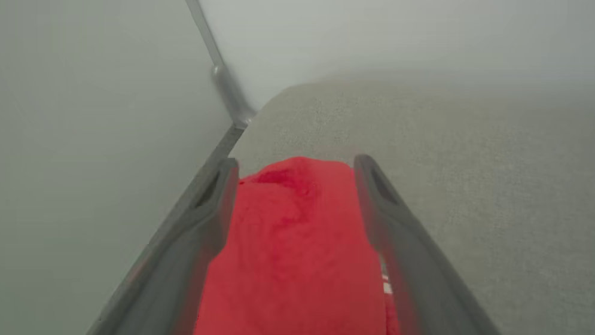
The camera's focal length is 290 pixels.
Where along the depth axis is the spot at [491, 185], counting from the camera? 284 millimetres.
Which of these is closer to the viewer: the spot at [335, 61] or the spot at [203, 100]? The spot at [335, 61].
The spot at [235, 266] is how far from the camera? 228 millimetres.
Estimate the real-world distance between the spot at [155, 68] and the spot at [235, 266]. 453 millimetres.
